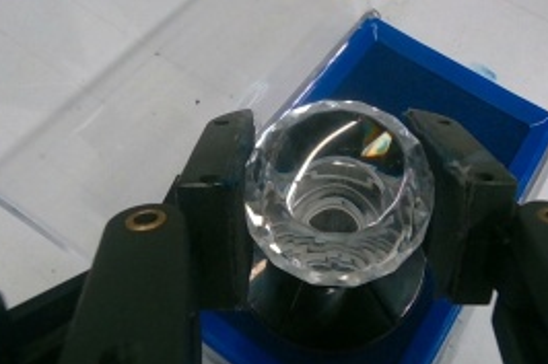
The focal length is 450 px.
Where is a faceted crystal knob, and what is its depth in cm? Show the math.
Position in the image: (338, 194)
Edge pixels: (339, 101), (339, 284)
Apparent size = 284 − 101 = 183 px
Real size ≈ 4.0 cm
Depth = focal length × real size ÷ apparent size = 450 × 4.0 ÷ 183 = 9.8 cm
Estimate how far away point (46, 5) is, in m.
0.19
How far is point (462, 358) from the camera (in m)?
0.14
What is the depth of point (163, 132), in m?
0.17
